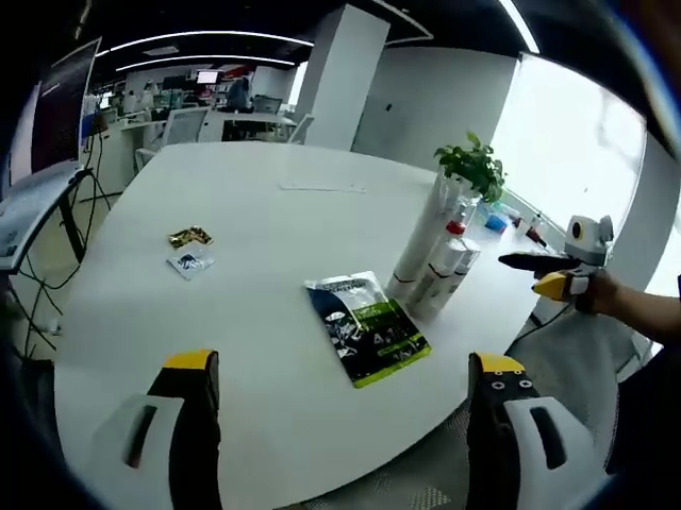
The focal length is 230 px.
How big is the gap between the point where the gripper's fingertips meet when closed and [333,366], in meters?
0.12

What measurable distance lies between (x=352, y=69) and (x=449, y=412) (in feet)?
11.10

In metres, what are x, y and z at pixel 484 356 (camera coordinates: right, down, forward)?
(0.070, 0.051, 0.089)

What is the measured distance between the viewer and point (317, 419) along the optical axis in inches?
6.67

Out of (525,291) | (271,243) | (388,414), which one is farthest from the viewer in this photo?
(525,291)

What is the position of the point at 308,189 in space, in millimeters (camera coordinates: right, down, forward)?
(-98, -174, 580)

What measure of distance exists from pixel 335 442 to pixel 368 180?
0.80 m

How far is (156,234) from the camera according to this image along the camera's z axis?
0.29 metres

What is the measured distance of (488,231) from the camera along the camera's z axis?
80.0 centimetres

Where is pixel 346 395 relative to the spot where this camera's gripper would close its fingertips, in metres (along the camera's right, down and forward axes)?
(0.004, 0.092, 0.072)

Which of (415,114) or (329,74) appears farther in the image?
(415,114)

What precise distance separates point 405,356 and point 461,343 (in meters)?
0.10

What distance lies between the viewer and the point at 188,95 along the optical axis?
2.59 meters

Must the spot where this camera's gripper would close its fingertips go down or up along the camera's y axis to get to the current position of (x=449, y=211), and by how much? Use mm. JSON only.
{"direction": "up", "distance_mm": 105}

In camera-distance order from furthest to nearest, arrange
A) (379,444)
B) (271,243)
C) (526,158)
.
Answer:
(526,158) → (271,243) → (379,444)

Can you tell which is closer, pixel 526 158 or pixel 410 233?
pixel 410 233

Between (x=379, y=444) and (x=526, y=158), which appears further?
(x=526, y=158)

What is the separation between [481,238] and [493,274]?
9.38 inches

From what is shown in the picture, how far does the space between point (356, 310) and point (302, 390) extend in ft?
0.42

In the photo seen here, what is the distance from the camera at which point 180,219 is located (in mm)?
339

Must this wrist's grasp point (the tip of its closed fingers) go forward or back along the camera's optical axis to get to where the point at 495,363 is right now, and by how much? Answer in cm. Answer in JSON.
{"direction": "back", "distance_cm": 4.6}

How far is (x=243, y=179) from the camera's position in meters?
0.54

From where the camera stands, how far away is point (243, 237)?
0.35 m

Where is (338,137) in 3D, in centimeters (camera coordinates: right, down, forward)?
(-8.4, -168.6, 293.0)

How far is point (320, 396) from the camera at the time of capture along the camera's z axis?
189 mm

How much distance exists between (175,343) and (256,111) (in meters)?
3.94

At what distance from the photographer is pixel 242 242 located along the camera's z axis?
338 millimetres
